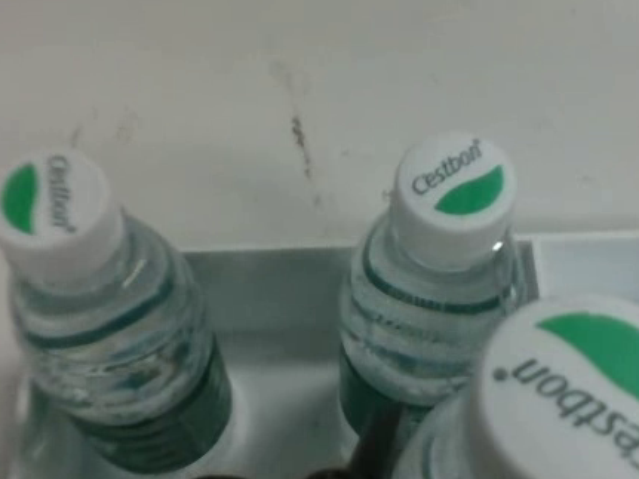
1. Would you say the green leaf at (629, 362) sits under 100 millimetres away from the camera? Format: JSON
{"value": false}
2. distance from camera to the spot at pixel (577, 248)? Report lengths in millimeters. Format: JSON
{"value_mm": 356}
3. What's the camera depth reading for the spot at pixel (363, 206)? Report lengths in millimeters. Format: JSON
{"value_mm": 453}
